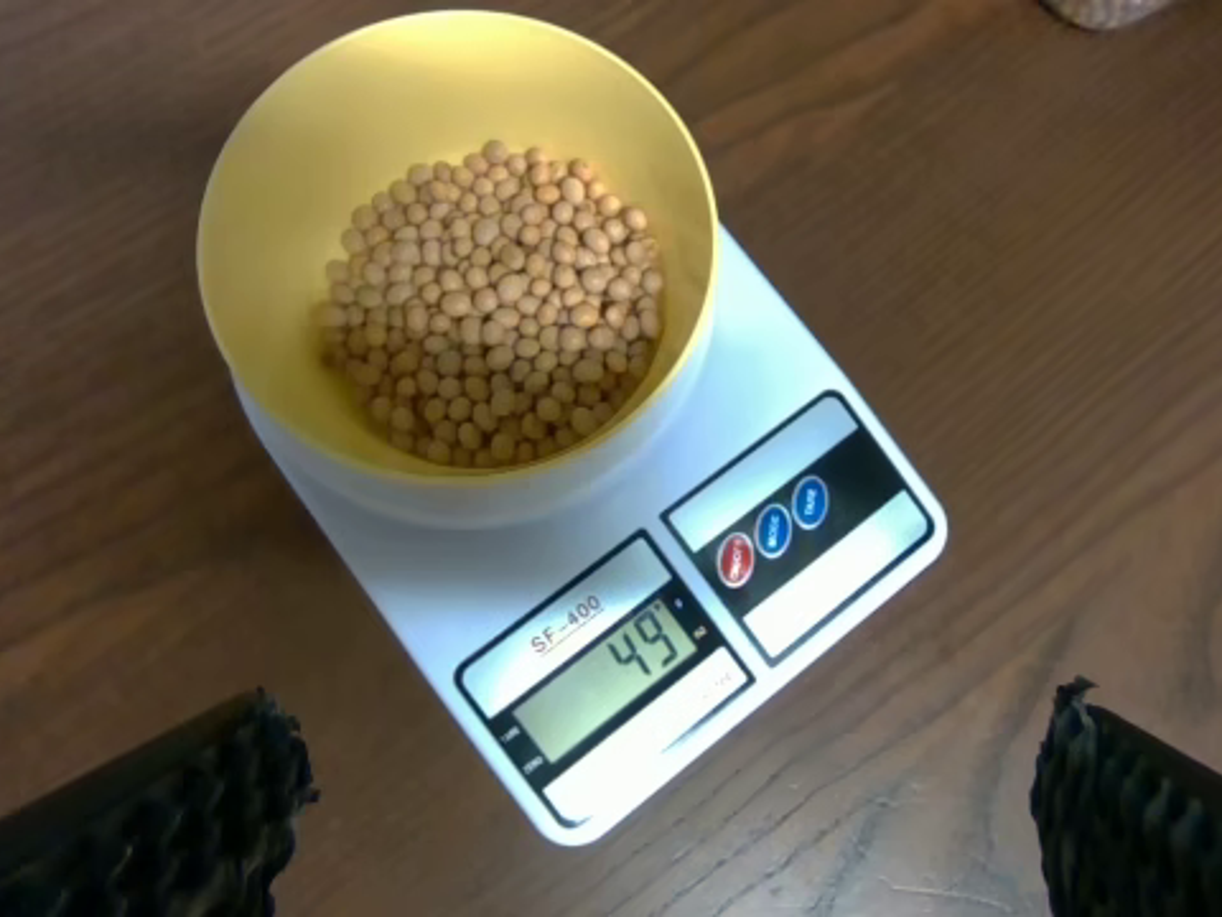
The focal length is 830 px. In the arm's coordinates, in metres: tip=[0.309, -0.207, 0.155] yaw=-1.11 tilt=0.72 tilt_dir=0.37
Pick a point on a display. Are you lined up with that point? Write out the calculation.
Display: at (619, 668)
Spot straight below the gripper: (633, 710)
Gap right in the image: about -0.005 m
Gap up in the image: about 0.011 m
Image right, in the arm's axes = (cos(yaw), sin(yaw)) = (cos(-1.11), sin(-1.11)) = (0.445, -0.896)
Image up, in the arm's axes = (-sin(yaw), cos(yaw)) = (0.896, 0.445)
Move = gap right * image right + gap up * image up = -0.005 * (0.445, -0.896) + 0.011 * (0.896, 0.445) = (0.008, 0.009) m
New position = tip + move = (0.309, -0.207) + (0.008, 0.009) = (0.317, -0.198) m
Distance to move = sqrt(0.008^2 + 0.009^2) = 0.012 m
Lined up (within 0.02 m)? 0.012 < 0.02, so yes
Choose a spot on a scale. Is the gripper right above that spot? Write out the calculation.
Scale: at (849, 599)
Spot straight below the gripper: (633, 710)
Gap right in the image: about 0.063 m
Gap up in the image: about 0.032 m
Image right, in the arm's axes = (cos(yaw), sin(yaw)) = (cos(-1.11), sin(-1.11)) = (0.445, -0.896)
Image up, in the arm's axes = (-sin(yaw), cos(yaw)) = (0.896, 0.445)
Move = gap right * image right + gap up * image up = 0.063 * (0.445, -0.896) + 0.032 * (0.896, 0.445) = (0.057, -0.042) m
New position = tip + move = (0.309, -0.207) + (0.057, -0.042) = (0.366, -0.249) m
Distance to move = sqrt(0.057^2 + (-0.042)^2) = 0.071 m
Lined up (within 0.02 m)? 0.071 >= 0.02, so no
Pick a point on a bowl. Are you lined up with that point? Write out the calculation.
Bowl: at (263, 154)
Spot straight below the gripper: (633, 710)
Gap right in the image: about -0.094 m
Gap up in the image: about 0.129 m
Image right, in the arm's axes = (cos(yaw), sin(yaw)) = (cos(-1.11), sin(-1.11)) = (0.445, -0.896)
Image up, in the arm's axes = (-sin(yaw), cos(yaw)) = (0.896, 0.445)
Move = gap right * image right + gap up * image up = -0.094 * (0.445, -0.896) + 0.129 * (0.896, 0.445) = (0.074, 0.142) m
New position = tip + move = (0.309, -0.207) + (0.074, 0.142) = (0.383, -0.065) m
Distance to move = sqrt(0.074^2 + 0.142^2) = 0.160 m
Lined up (within 0.02 m)? 0.160 >= 0.02, so no
